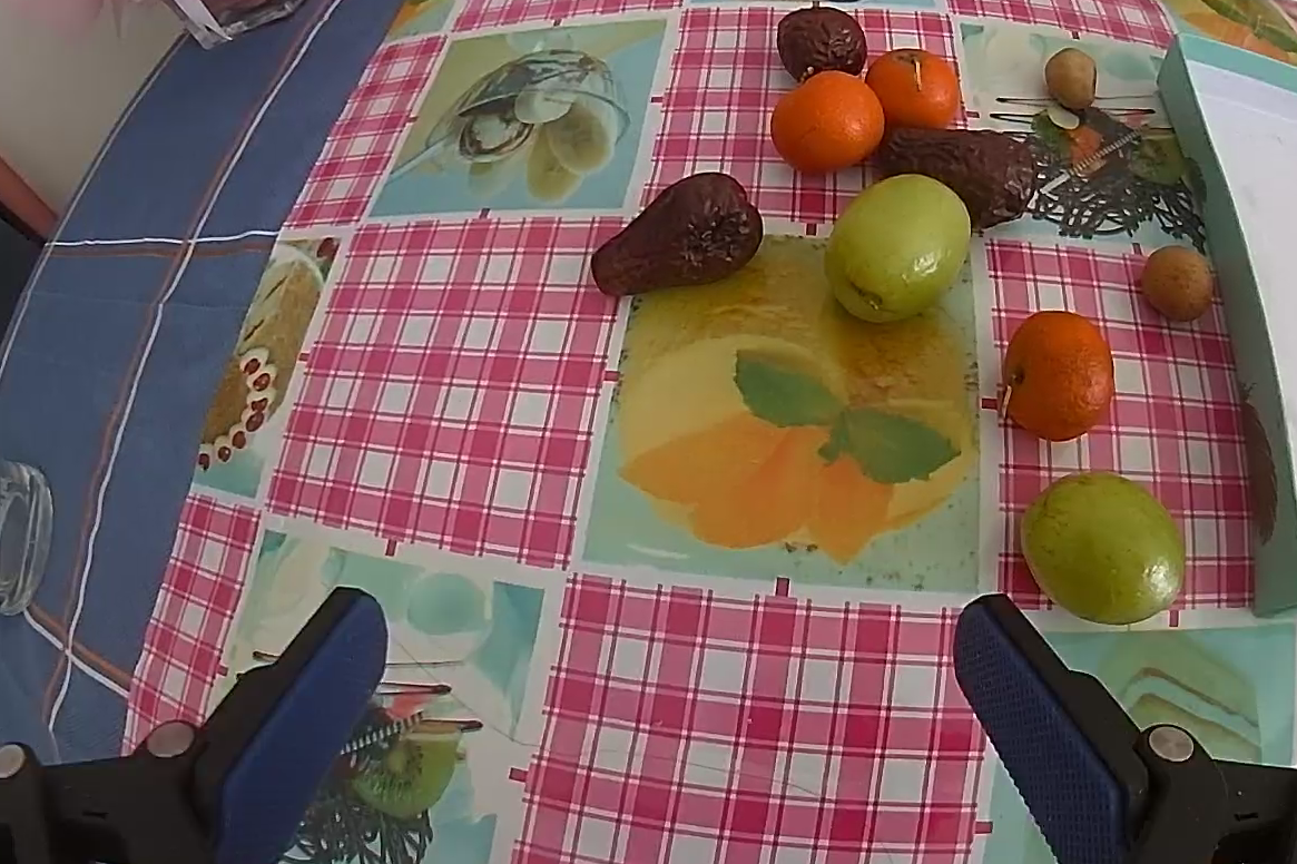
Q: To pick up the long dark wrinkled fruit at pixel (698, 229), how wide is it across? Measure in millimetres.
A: 29
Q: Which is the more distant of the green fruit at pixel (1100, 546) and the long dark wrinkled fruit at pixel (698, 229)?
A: long dark wrinkled fruit
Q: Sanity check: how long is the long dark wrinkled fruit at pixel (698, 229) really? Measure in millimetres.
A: 54
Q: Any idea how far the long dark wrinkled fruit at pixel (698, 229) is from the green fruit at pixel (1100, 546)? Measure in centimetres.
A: 14.2
